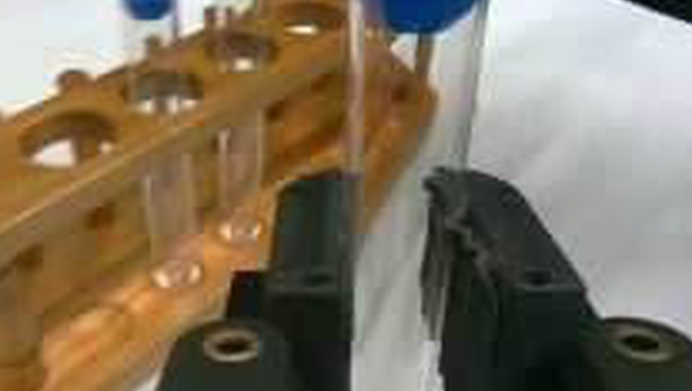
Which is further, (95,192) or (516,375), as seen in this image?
(95,192)

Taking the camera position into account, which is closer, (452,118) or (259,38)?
(452,118)

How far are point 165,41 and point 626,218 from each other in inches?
8.21

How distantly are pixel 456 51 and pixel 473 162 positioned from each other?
26.3 cm

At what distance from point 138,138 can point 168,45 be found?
27 mm

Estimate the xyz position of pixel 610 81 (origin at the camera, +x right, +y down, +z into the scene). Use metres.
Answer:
(0.140, -0.060, 0.390)

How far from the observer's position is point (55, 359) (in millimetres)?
208

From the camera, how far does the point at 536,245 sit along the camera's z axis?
0.08 m

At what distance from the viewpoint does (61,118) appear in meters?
0.18

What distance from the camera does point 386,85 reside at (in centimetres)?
6.8

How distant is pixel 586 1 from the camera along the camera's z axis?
46.1cm

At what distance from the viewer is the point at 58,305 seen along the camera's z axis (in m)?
0.22

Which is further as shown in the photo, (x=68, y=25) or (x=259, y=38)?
(x=68, y=25)

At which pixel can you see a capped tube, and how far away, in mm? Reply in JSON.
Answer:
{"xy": [402, 222], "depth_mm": 78}

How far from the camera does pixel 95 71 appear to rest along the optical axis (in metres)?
0.35

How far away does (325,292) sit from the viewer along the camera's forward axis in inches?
3.09

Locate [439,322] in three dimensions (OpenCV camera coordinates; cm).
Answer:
(1.1, 1.6, 8.9)

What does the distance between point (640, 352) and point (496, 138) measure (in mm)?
275
